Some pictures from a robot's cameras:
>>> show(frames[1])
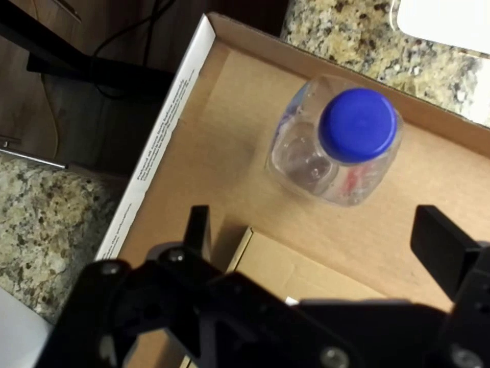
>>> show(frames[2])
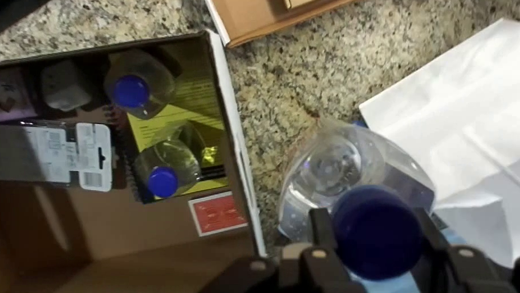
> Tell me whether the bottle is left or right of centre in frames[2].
left
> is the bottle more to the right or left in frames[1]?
right
